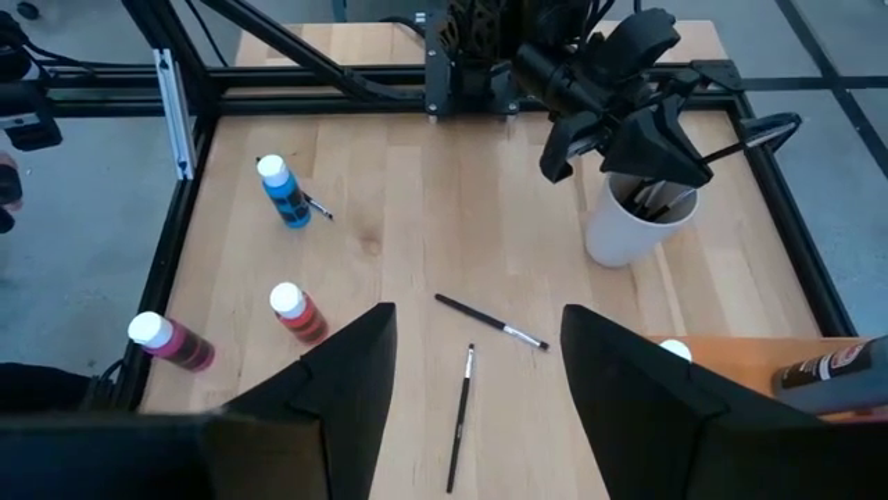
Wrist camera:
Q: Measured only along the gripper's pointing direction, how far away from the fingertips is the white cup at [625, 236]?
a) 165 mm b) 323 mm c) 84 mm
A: b) 323 mm
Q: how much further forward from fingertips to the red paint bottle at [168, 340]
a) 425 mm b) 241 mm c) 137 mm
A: b) 241 mm
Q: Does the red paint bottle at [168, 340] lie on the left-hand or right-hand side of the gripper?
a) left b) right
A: a) left
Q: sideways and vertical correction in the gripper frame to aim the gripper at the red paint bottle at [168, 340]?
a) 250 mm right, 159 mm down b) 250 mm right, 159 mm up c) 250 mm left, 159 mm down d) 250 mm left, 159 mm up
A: c) 250 mm left, 159 mm down
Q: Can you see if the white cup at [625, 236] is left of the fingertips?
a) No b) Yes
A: a) No
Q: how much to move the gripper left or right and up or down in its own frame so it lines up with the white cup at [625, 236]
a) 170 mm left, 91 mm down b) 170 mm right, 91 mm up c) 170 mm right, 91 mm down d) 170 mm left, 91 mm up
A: c) 170 mm right, 91 mm down
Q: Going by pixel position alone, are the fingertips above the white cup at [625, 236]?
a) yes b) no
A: b) no
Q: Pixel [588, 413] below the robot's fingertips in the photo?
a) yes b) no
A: a) yes
